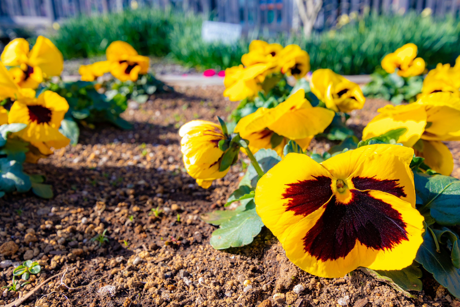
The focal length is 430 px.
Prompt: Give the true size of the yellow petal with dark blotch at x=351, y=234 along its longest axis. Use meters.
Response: 0.055

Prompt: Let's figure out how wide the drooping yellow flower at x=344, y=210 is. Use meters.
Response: 0.065

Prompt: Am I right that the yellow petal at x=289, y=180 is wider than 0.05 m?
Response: no

